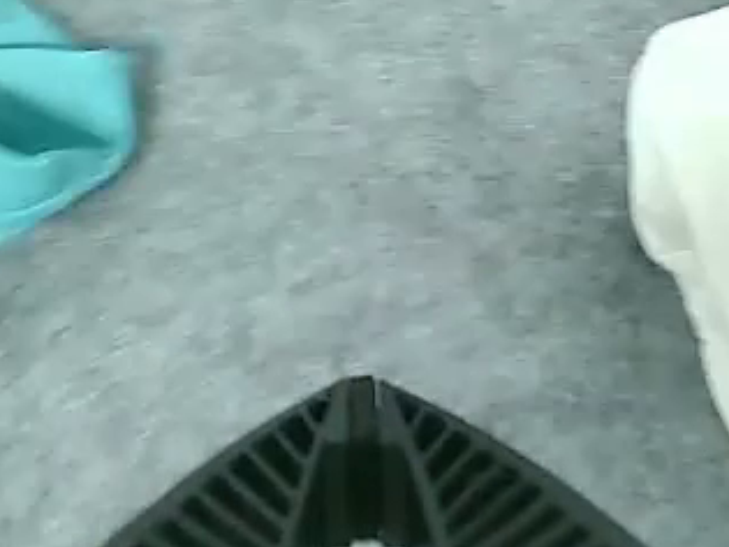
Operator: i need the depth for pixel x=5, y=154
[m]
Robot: 0.243 metres.
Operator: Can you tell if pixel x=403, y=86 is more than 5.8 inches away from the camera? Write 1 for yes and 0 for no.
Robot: 1
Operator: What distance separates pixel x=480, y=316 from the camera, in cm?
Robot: About 25.1 centimetres.
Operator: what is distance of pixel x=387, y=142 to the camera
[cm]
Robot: Looks like 26.5 centimetres.
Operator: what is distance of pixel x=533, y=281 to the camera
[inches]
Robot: That's 9.8 inches.
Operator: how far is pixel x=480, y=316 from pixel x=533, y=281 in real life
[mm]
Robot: Estimated: 15 millimetres.
